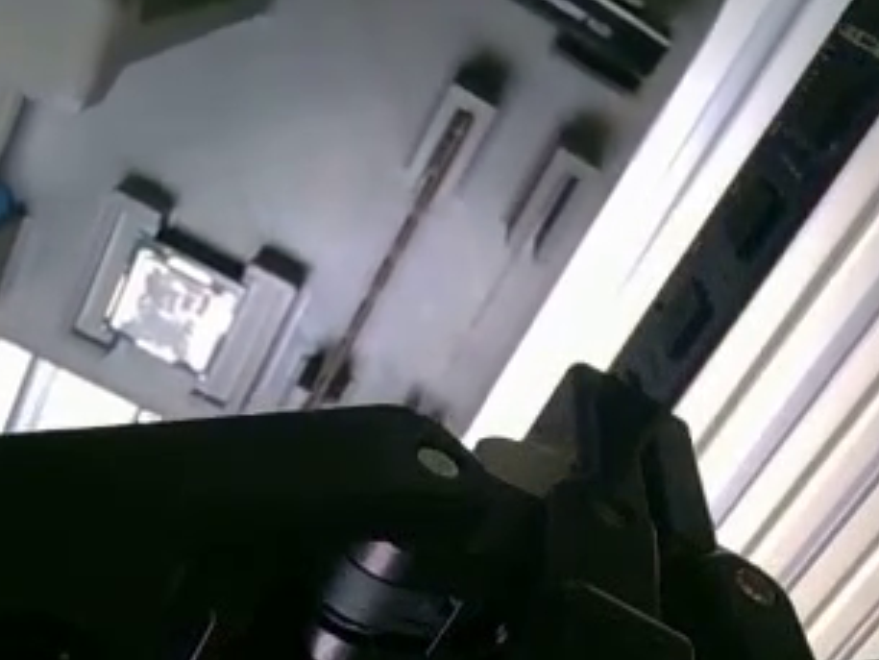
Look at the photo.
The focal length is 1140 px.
Prompt: How much jaw opening does the square silver processor @ (177, 309) require?
Options: 0.053 m | 0.024 m | 0.016 m | 0.036 m
Response: 0.036 m

Prompt: Work out how far the square silver processor @ (177, 309) is from the camera's viewpoint.
Options: 0.205 m | 0.369 m
Response: 0.369 m

